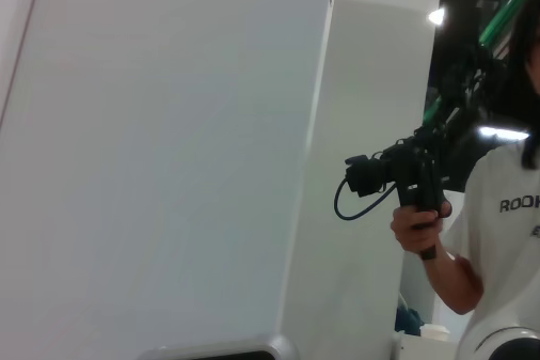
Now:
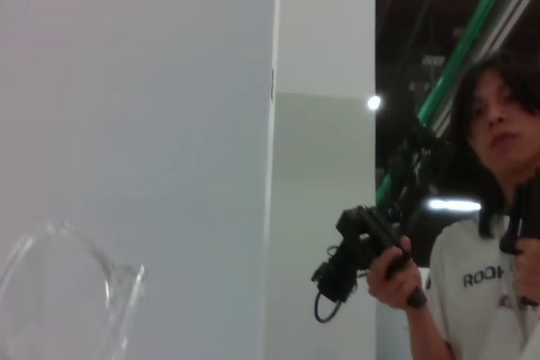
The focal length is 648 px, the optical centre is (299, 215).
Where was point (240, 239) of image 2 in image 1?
[283, 139]
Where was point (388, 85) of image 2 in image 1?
[455, 0]
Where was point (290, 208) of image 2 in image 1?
[336, 118]
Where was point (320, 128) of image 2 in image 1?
[376, 39]
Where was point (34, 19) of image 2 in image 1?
out of view
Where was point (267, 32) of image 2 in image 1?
out of view
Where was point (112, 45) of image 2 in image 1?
out of view
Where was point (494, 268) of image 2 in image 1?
[532, 197]
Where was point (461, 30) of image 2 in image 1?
out of view
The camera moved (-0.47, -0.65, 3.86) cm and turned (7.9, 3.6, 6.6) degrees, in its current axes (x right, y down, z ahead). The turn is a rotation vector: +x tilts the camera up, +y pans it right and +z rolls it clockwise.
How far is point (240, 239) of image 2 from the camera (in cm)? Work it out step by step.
Same point in image 1: (283, 139)
Lens distortion: small
Corrected for the turn = (283, 139) rotated by (-7.9, -3.6, -6.6) degrees = (239, 233)
Shift in y = 233 - 239 = -6 px, too small to triangulate
Depth: about 83.3 cm
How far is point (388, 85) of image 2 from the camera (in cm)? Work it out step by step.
Same point in image 1: (455, 0)
Lens distortion: small
Corrected for the turn = (455, 0) rotated by (-7.9, -3.6, -6.6) degrees = (388, 84)
Shift in y = 84 - 85 = -1 px, too small to triangulate
Depth: about 507.5 cm
